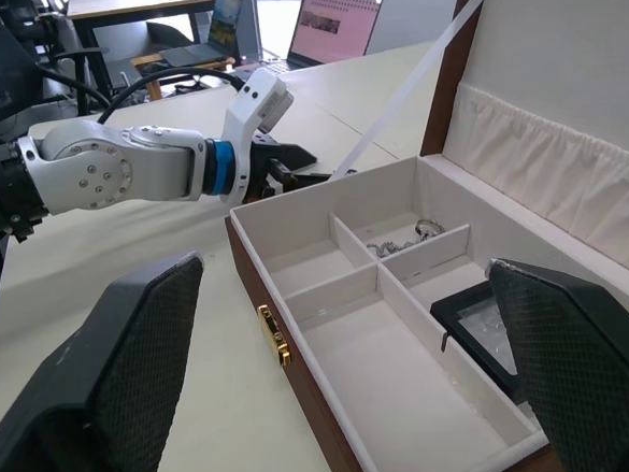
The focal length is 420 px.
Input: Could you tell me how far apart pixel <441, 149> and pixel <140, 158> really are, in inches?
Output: 9.5 inches
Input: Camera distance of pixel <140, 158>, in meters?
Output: 0.315 meters
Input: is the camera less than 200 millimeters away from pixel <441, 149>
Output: no
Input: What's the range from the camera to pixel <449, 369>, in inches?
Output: 9.4 inches
